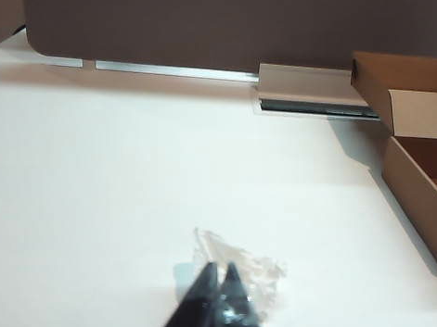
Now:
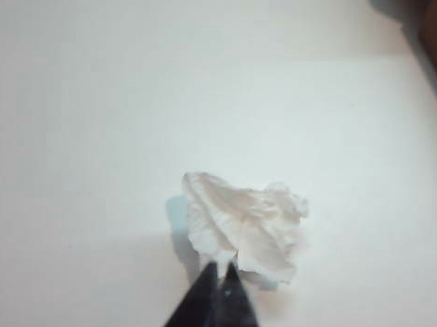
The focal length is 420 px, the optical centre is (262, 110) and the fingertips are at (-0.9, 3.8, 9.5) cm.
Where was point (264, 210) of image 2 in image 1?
[251, 266]
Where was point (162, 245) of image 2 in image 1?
[167, 294]
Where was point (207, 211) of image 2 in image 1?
[208, 258]
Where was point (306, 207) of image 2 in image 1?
[285, 267]
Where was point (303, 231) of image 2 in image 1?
[282, 294]
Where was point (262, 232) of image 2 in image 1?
[249, 281]
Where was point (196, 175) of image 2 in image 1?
[202, 231]
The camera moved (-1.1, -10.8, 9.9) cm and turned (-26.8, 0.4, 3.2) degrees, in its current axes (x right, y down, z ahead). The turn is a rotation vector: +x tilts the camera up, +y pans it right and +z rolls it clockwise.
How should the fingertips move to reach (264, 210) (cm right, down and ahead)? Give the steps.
Same point in image 1: (251, 266)
Lens distortion: small
With the camera's turn undone = (251, 266) rotated by (26.8, -0.4, -3.2) degrees = (252, 63)
Disparity in y = 63 - 210 = -147 px
Pixels from centre = 63 - 110 = -47 px
Depth = (focal length · move down - pixels from centre · move ahead) / disparity = (420 · (-10.8) - (-47) · 9.9) / (-147) = (-4536 - (-465.3)) / (-147) = -4070.7 / (-147) = 27.7 cm
Right of the camera = (x - centre x) · depth / focal length = (264 - 262) · 27.7 / 420 = 0.1 cm
Down from the camera = (y - centre y) · depth / focal length = (210 - 110) · 27.7 / 420 = 6.6 cm
Offset = (right, down, depth) - fingertips = (0.1, 6.6, 27.7) - (-0.9, 3.8, 9.5) = (1.0, 2.8, 18.2) cm
Is that point where the fingertips would close? no
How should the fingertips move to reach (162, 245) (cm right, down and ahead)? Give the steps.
Same point in image 1: (167, 294)
Lens distortion: small
With the camera's turn undone = (167, 294) rotated by (26.8, -0.4, -3.2) degrees = (176, 92)
Disparity in y = 92 - 245 = -153 px
Pixels from centre = 92 - 110 = -18 px
Depth = (focal length · move down - pixels from centre · move ahead) / disparity = (420 · (-10.8) - (-18) · 9.9) / (-153) = (-4536 - (-178.2)) / (-153) = -4357.8 / (-153) = 28.5 cm
Right of the camera = (x - centre x) · depth / focal length = (162 - 262) · 28.5 / 420 = -6.8 cm
Down from the camera = (y - centre y) · depth / focal length = (245 - 110) · 28.5 / 420 = 9.2 cm
Offset = (right, down, depth) - fingertips = (-6.8, 9.2, 28.5) - (-0.9, 3.8, 9.5) = (-5.9, 5.4, 19.0) cm
Is that point where the fingertips would close? no
